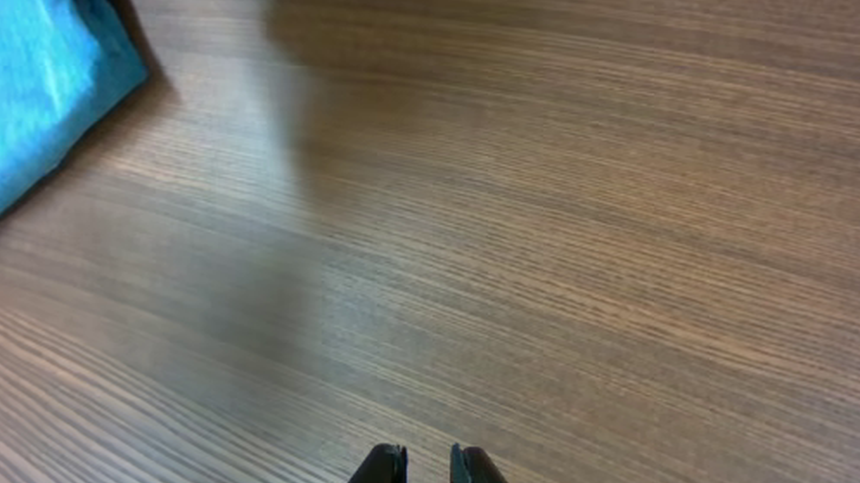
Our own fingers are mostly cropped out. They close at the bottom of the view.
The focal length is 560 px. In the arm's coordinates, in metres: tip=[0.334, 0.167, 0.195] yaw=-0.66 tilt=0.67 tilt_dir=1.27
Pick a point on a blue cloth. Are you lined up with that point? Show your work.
Blue cloth: at (11, 64)
Where the gripper would land if it went straight down: (535, 407)
Error right in the picture ≈ -0.347 m
Error up in the picture ≈ 0.225 m
Picture right, in the arm's axes = (cos(yaw), sin(yaw)) = (cos(-0.66), sin(-0.66)) = (0.790, -0.613)
Picture up, in the arm's axes = (-sin(yaw), cos(yaw)) = (0.613, 0.790)
Move = error right * picture right + error up * picture up = -0.347 * (0.790, -0.613) + 0.225 * (0.613, 0.790) = (-0.136, 0.390) m
Goal = tip + move = (0.334, 0.167) + (-0.136, 0.390) = (0.198, 0.557) m
Length of the move = sqrt((-0.136)^2 + 0.390^2) = 0.413 m
Lined up (within 0.02 m)? 0.413 >= 0.02, so no
